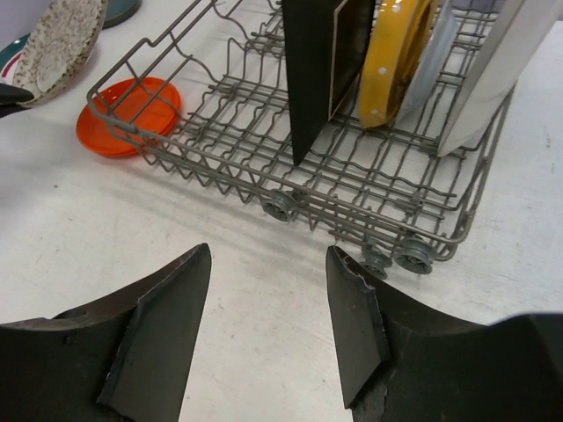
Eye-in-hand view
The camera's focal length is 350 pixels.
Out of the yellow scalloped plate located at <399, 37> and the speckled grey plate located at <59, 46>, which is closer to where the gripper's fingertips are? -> the yellow scalloped plate
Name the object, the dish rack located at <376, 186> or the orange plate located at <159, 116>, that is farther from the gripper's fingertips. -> the orange plate
